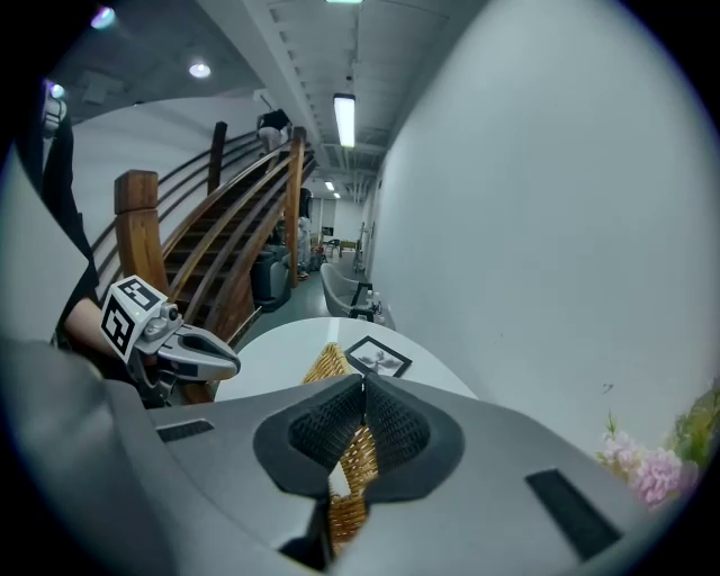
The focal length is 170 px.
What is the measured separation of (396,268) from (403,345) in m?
0.95

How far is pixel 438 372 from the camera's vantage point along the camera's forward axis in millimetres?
398

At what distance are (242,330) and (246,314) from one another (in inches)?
6.62

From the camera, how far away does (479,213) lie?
17.26 inches

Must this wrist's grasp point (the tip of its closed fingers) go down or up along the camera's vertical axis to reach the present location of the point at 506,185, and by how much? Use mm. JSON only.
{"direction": "up", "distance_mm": 326}

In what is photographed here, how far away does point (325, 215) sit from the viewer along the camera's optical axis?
380.0cm

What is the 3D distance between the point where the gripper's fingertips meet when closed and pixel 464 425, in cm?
7.5

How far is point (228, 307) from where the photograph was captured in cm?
118.3

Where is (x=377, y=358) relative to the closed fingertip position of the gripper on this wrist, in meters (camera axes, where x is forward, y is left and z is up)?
(0.318, -0.044, -0.125)

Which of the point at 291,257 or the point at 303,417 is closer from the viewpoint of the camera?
the point at 303,417

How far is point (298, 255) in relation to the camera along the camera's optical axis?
2945 millimetres

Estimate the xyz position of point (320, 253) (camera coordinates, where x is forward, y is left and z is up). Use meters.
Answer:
(3.662, 0.948, 0.801)

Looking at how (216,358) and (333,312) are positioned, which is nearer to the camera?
(216,358)

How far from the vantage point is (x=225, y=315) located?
3.746 feet

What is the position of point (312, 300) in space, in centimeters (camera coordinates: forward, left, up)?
(232.0, 70.8, -15.4)

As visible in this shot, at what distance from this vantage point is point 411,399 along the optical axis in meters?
0.07

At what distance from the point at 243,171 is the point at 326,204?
2.94 metres

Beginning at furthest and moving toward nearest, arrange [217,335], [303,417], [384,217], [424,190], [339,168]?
1. [339,168]
2. [384,217]
3. [217,335]
4. [424,190]
5. [303,417]

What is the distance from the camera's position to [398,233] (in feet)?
4.50

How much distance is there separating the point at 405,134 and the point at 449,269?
5.340 ft

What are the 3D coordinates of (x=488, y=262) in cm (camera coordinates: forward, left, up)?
(40.3, -34.4, 7.5)

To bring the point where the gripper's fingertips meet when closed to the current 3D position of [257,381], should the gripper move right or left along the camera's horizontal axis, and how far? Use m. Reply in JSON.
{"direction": "left", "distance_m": 0.226}

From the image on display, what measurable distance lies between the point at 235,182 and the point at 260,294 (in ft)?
3.84

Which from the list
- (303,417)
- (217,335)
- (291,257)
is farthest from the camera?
(291,257)

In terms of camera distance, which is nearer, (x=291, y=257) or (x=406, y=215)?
(x=406, y=215)

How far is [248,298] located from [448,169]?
1838mm

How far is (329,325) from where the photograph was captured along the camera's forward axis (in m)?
0.55
